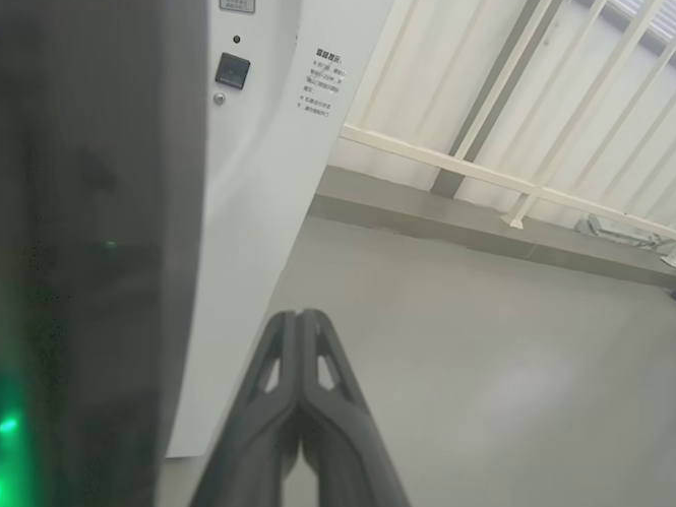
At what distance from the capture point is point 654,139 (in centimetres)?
149.2

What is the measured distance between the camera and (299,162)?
38.9 cm

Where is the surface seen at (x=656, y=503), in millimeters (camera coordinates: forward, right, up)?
(869, 539, -424)

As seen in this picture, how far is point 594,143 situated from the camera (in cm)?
144.2

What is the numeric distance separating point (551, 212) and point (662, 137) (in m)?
0.381

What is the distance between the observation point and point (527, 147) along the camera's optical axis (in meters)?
1.416

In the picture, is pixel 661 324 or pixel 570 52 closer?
pixel 570 52

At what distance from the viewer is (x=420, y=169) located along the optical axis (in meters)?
1.546

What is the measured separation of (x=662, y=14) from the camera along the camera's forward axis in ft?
4.166

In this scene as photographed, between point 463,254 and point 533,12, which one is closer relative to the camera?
point 533,12

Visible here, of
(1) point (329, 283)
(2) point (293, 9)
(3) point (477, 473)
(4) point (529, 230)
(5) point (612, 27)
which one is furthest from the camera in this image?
(4) point (529, 230)

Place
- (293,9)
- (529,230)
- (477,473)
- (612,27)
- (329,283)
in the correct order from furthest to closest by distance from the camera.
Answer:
1. (529,230)
2. (612,27)
3. (329,283)
4. (477,473)
5. (293,9)

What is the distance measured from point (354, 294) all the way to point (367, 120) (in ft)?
1.637

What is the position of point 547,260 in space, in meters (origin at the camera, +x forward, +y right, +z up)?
(1.568, 0.644, -0.021)

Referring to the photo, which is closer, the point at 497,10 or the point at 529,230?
the point at 497,10

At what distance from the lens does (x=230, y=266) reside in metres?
0.421

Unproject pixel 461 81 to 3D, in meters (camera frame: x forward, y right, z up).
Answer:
(1.296, 0.321, 0.448)

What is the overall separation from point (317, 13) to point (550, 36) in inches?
44.73

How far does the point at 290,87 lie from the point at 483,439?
691mm

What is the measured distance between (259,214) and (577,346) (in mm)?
1095

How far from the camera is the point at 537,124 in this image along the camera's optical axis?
1.379 m

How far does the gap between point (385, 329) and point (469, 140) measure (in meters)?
0.661

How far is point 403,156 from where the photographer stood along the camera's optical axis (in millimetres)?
1369
